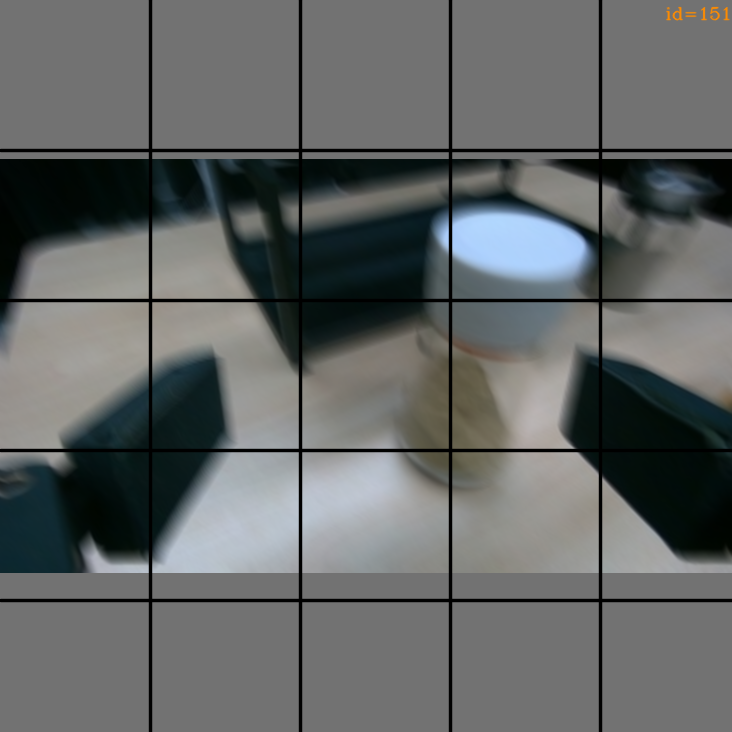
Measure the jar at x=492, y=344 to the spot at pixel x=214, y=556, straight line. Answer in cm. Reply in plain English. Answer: From the jar at x=492, y=344 to the spot at pixel x=214, y=556 it is 16.3 centimeters.
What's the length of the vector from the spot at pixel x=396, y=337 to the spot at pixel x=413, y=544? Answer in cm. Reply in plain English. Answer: The spot at pixel x=396, y=337 and the spot at pixel x=413, y=544 sit about 16.8 centimeters from each other.
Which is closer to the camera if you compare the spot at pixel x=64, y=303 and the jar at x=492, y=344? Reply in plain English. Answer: Looking at the spot at pixel x=64, y=303 and the jar at x=492, y=344, what sits nearer the lens is the jar at x=492, y=344.
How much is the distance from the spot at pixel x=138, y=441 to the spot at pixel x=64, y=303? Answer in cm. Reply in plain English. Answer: The vector from the spot at pixel x=138, y=441 to the spot at pixel x=64, y=303 has a length of 38.4 centimeters.
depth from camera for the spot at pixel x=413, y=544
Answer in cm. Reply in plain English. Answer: The distance from the camera to the spot at pixel x=413, y=544 is 18.6 centimeters.
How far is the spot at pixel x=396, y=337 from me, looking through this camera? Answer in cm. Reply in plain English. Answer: The camera is separated from the spot at pixel x=396, y=337 by 31.1 centimeters.
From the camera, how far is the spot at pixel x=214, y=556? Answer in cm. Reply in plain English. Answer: The spot at pixel x=214, y=556 has a depth from the camera of 18.1 centimeters.
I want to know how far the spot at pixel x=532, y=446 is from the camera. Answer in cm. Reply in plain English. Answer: From the viewpoint of this photo, the spot at pixel x=532, y=446 is 23.0 centimeters away.
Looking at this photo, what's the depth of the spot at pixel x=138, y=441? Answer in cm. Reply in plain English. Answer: The spot at pixel x=138, y=441 has a depth from the camera of 6.4 centimeters.
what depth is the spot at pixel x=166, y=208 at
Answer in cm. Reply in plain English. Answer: The spot at pixel x=166, y=208 sits 218.3 centimeters from the camera.
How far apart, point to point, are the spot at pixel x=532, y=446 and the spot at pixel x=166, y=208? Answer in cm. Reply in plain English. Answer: The 3D distance between the spot at pixel x=532, y=446 and the spot at pixel x=166, y=208 comes to 252.4 centimeters.
